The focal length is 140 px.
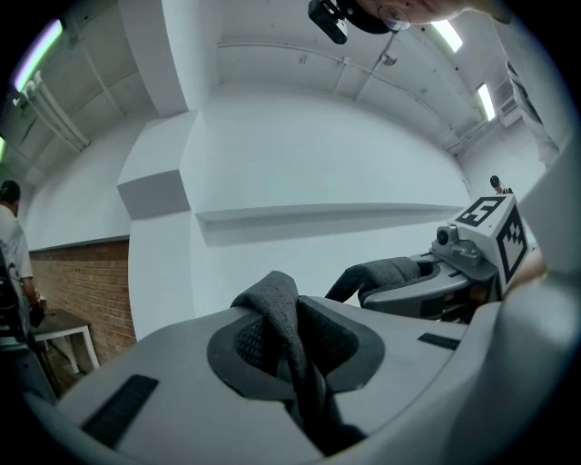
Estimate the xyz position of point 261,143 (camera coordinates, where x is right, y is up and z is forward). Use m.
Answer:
(-0.202, 0.589, 0.829)

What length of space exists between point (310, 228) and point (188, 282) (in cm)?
71.0

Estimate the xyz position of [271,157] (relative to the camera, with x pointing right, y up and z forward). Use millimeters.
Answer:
(-125, 454, 798)

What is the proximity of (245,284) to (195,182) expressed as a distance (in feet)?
2.09

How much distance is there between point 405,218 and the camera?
987 millimetres

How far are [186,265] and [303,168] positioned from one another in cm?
82.6

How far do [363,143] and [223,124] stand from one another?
3.856 ft

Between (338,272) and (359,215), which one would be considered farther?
(359,215)

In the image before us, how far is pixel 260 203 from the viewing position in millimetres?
690

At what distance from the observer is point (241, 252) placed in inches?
29.52

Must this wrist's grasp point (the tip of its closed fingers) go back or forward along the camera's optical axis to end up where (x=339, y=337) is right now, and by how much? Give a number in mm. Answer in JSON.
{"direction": "back", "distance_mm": 47}

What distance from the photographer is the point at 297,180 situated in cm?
76.9

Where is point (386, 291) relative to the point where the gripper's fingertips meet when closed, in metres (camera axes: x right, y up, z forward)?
(0.077, -0.002, -0.006)

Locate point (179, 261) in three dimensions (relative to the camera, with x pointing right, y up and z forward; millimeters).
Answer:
(-530, -146, 536)

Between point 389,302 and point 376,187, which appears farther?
point 376,187

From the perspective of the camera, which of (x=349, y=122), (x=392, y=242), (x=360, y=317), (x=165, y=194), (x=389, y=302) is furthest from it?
(x=349, y=122)

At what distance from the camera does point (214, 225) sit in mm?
762

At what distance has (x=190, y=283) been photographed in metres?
0.52

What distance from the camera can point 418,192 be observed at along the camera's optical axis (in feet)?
3.20

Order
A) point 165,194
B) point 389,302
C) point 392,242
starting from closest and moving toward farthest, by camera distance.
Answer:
point 389,302
point 165,194
point 392,242

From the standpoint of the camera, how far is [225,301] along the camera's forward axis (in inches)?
26.25

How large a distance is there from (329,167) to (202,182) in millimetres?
787

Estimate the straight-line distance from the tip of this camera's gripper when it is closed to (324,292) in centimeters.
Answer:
73.7

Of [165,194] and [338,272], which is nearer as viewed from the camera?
[165,194]

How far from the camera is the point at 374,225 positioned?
36.01 inches

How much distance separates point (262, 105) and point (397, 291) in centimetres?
153.8

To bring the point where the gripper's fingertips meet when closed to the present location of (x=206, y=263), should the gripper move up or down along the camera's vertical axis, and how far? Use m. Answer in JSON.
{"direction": "down", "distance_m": 0.135}
